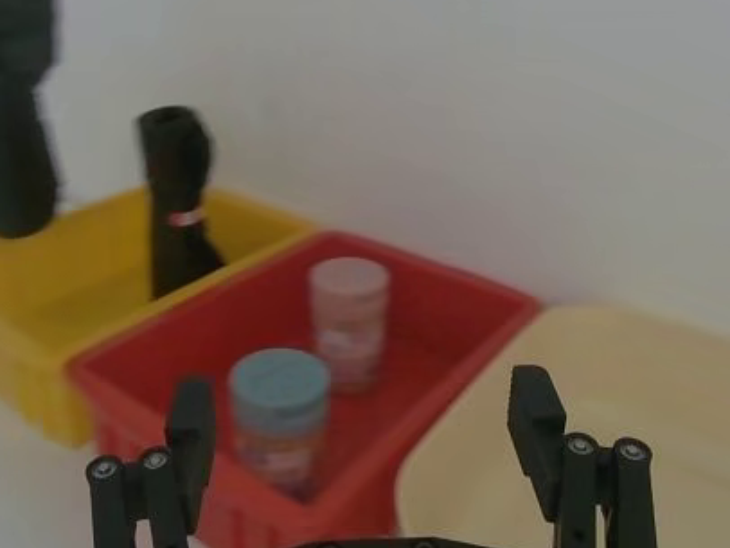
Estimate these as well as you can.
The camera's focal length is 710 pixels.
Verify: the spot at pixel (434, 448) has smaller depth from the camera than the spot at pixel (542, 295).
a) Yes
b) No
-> a
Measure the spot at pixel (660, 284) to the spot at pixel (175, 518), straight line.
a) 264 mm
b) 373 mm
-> b
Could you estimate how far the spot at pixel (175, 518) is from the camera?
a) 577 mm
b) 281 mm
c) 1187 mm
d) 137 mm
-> d
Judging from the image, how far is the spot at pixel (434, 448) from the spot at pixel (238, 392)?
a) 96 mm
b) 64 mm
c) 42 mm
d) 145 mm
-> a
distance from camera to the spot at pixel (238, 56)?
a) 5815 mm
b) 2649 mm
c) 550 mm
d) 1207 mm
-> c
